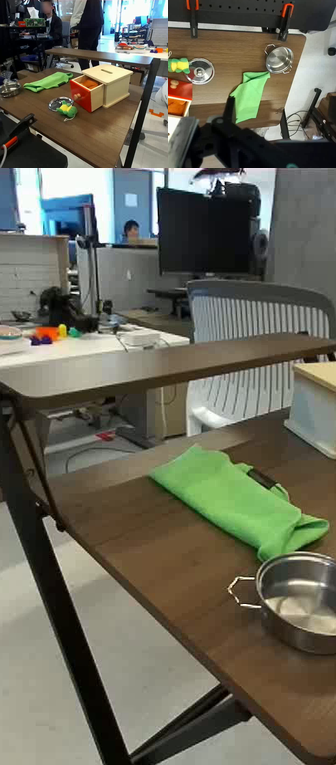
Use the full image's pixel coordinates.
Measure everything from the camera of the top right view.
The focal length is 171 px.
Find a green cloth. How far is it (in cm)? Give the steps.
Pixel: (250, 97)
Opposite edges: (232, 90), (260, 100)
Size in the image = √((260 - 232)² + (100 - 90)²) = 30 px
Actual size ≈ 11.5 cm
Depth = focal length · actual size / size in the image = 171 · 11.5 / 30 = 65.5 cm
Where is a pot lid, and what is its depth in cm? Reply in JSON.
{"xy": [201, 77], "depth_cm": 56.2}
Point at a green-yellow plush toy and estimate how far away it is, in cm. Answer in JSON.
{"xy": [178, 65], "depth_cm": 49.5}
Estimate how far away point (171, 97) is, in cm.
47.7
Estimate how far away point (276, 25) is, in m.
0.518
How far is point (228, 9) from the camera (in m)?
0.459
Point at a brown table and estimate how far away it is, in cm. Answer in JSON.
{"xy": [230, 42], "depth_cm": 52.5}
